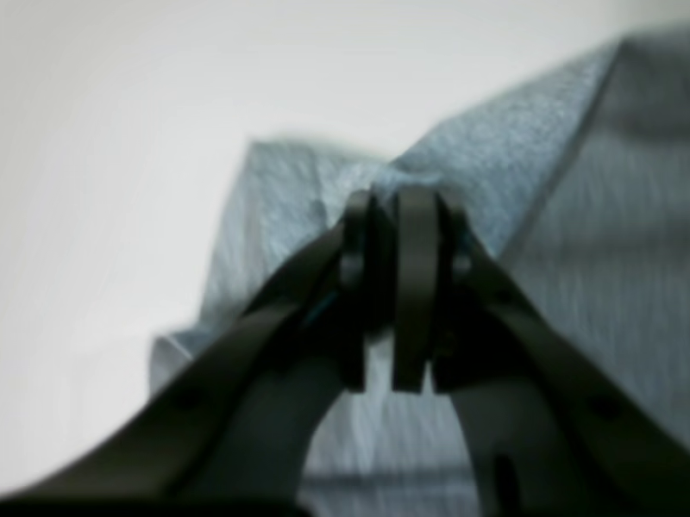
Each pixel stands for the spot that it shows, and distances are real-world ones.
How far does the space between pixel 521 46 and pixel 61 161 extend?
17.8 centimetres

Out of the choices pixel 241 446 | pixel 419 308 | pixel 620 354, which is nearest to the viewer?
pixel 241 446

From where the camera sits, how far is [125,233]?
18.4 cm

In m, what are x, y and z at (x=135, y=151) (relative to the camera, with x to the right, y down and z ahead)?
(-0.076, -0.040, 0.185)

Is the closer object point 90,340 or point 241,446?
point 241,446

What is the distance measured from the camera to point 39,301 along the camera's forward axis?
18.6cm

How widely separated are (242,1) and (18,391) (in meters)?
0.17

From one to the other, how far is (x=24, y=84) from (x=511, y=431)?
0.682ft

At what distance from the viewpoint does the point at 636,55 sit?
0.531 feet

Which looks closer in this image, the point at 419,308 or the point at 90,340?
the point at 419,308

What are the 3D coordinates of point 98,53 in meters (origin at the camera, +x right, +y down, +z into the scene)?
(-0.091, -0.077, 0.188)

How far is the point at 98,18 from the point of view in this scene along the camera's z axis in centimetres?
18.8

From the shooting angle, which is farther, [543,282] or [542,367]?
[543,282]

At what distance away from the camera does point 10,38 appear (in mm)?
190

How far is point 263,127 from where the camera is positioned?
0.594ft

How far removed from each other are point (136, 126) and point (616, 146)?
175 mm

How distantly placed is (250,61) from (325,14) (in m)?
0.03

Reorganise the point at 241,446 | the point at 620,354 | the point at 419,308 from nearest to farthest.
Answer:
the point at 241,446 < the point at 419,308 < the point at 620,354

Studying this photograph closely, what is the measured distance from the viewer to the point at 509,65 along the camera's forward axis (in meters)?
0.17

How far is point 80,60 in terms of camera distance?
18.8cm

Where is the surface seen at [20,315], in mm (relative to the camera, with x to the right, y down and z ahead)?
(-116, 21, 186)

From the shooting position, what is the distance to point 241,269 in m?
0.17

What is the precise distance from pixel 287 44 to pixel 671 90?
0.14 metres
